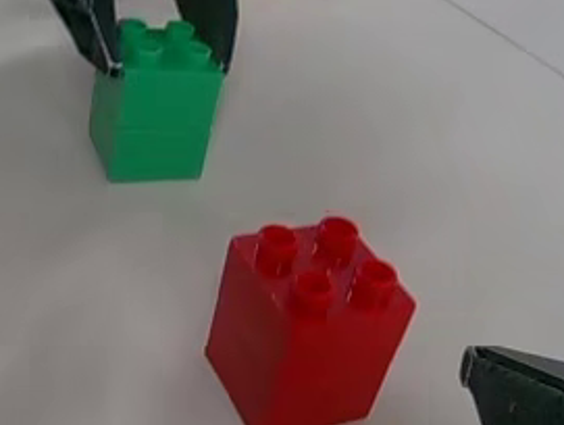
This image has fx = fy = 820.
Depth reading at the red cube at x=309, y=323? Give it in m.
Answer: about 0.179 meters
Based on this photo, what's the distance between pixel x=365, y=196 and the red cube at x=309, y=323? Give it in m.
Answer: about 0.113 meters
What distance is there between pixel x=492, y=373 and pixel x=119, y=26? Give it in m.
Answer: about 0.190 meters
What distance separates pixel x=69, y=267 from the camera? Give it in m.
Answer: about 0.227 meters
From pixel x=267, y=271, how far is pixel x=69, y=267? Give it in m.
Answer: about 0.068 meters
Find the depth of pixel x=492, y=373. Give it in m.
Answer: about 0.102 meters
